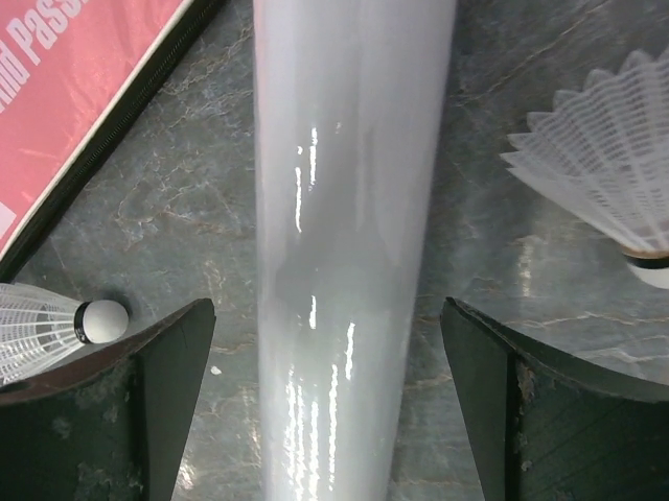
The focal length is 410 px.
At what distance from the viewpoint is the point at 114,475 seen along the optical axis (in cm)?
8.1

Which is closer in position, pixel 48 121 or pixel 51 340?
pixel 48 121

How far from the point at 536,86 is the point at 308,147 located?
3.70 inches

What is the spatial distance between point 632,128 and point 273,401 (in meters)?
0.177

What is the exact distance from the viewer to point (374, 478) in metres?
0.184

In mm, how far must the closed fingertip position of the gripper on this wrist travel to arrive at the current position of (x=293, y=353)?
24

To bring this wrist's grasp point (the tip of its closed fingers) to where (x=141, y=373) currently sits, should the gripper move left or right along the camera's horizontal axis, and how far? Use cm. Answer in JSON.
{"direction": "left", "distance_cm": 4.2}

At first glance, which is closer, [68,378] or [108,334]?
[68,378]

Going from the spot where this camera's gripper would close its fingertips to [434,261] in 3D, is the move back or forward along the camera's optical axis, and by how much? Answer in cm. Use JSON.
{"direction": "forward", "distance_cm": 4.1}

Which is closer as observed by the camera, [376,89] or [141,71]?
[376,89]

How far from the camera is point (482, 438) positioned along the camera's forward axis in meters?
0.111

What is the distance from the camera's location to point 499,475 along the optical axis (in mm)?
100

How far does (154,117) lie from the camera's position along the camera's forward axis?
20.7 centimetres

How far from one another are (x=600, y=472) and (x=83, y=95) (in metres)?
0.232

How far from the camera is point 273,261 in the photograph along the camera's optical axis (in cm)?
14.9

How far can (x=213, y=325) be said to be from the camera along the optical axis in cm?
15.2

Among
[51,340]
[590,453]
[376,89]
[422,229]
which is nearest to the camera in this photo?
[590,453]

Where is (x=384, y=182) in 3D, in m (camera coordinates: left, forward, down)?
(-0.016, 0.129, -0.022)

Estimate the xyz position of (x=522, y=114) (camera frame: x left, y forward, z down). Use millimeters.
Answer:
(-74, 158, -54)

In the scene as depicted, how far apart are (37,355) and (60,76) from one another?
162 mm

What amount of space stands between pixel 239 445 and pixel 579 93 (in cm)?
27.6

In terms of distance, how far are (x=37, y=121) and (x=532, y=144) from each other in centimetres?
23.2

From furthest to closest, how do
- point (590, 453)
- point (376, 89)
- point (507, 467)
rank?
point (376, 89) → point (507, 467) → point (590, 453)

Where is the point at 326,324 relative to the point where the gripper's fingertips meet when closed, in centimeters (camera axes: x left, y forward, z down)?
(0.0, -0.2, 0.5)

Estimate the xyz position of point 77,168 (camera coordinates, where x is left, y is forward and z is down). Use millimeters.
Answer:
(135, 215, -44)

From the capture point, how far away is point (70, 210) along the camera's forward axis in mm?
247

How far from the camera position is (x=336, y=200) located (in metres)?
0.131
